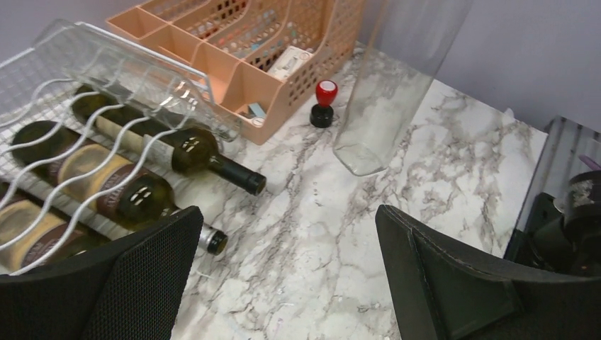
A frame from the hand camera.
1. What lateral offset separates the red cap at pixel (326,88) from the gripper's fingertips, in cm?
Roughly 4.5 centimetres right for the red cap at pixel (326,88).
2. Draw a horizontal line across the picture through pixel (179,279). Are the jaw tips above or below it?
The jaw tips appear above pixel (179,279) in the picture.
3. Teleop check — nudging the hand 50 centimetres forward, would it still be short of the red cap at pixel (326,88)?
Nope.
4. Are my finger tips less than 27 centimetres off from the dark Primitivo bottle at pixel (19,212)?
Nope.
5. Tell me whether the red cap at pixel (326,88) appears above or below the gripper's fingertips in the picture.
The red cap at pixel (326,88) appears above the gripper's fingertips in the picture.
